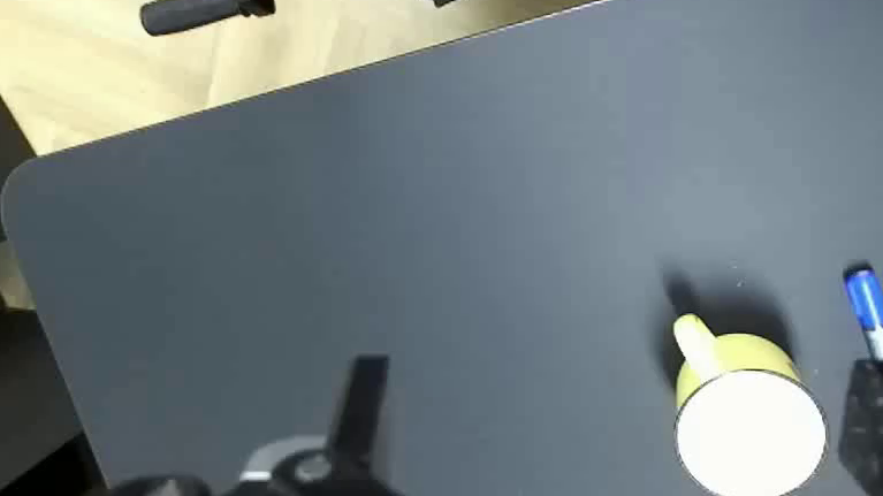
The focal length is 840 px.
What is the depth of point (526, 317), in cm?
64.6
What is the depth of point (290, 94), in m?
0.628
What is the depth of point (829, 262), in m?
0.589
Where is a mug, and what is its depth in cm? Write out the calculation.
Location: (748, 418)
Endpoints: (676, 410), (819, 406)
Size in pixels = sqrt((819 - 676)^2 + (410 - 406)^2) = 143 px
Actual size ≈ 8.7 cm
Depth = focal length * actual size / size in pixels = 840 * 8.7 / 143 = 51.1 cm
